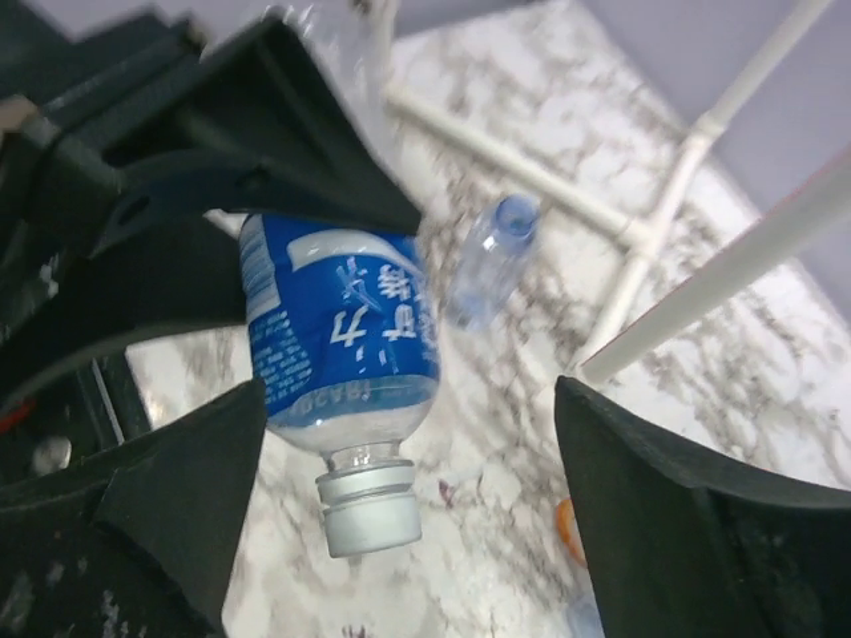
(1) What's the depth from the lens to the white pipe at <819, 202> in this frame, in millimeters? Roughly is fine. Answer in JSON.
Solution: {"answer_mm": 232}
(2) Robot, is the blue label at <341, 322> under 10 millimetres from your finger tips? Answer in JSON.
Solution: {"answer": false}
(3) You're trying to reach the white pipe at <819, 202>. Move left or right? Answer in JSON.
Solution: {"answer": "right"}
